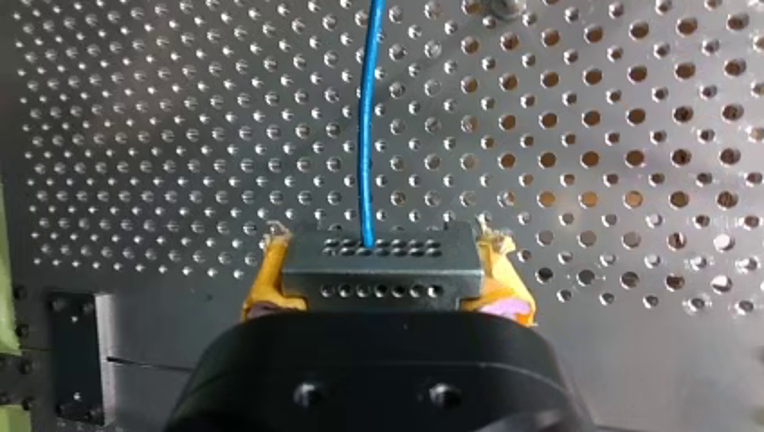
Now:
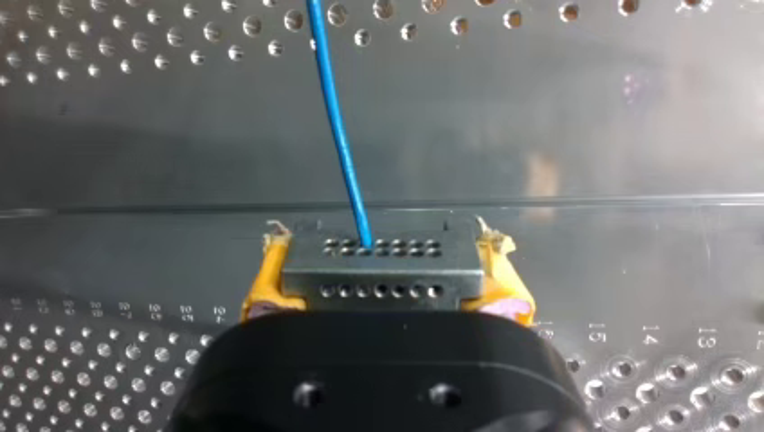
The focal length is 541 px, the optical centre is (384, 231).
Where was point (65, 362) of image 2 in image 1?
out of view
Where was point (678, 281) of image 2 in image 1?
out of view
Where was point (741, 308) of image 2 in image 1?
out of view
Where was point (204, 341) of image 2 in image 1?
out of view
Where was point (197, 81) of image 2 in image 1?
hidden
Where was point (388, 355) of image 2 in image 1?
on the gripper
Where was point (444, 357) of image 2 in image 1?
on the gripper
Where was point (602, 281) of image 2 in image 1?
out of view
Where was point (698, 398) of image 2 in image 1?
out of view
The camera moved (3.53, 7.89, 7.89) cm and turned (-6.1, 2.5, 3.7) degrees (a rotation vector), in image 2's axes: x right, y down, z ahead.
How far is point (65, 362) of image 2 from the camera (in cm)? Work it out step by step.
Same point in image 1: out of view, so can't triangulate
Depth by eye ~ 34.9 cm
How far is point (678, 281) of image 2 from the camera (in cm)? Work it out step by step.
Same point in image 1: out of view, so can't triangulate
Depth by eye ~ 22.6 cm
